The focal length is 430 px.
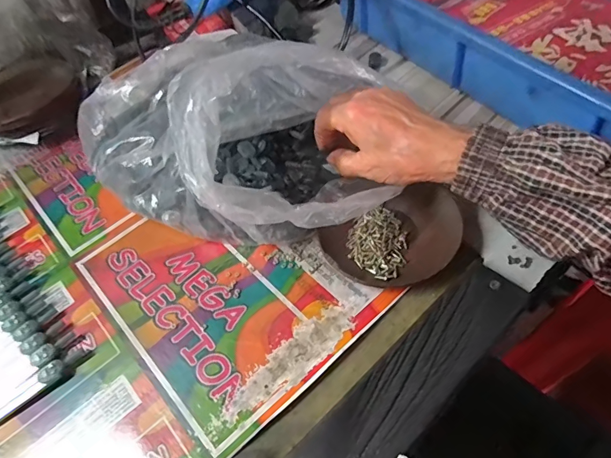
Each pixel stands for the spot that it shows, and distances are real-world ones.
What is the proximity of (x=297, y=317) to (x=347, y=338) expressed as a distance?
4.3 centimetres

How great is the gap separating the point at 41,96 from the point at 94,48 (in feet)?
0.323

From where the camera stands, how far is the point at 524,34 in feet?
1.672

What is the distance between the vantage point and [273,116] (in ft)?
1.311

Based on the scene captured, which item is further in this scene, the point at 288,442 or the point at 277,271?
the point at 277,271

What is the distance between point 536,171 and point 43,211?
1.413 feet

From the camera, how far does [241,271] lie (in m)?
0.359

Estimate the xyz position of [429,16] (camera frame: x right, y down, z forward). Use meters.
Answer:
(0.123, -0.210, 0.428)

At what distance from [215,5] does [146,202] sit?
301 millimetres

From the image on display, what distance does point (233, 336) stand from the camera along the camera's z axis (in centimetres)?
32.3

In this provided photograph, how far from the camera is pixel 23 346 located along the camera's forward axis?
328mm

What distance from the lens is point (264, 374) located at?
0.301 meters

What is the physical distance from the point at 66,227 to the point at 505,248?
0.394 meters

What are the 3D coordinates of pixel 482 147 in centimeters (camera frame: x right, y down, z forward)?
(12.4, -5.7, 29.7)

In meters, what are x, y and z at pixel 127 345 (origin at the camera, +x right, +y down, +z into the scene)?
(-0.136, 0.090, 0.330)

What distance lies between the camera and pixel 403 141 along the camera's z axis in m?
0.319

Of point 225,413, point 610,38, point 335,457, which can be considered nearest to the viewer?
point 335,457

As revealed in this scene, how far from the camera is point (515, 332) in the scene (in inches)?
37.00

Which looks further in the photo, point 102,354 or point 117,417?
point 102,354

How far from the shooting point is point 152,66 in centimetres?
40.6

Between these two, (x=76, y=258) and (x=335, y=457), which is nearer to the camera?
(x=335, y=457)

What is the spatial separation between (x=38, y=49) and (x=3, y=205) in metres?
0.254

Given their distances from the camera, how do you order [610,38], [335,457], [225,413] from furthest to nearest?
[610,38] > [225,413] > [335,457]
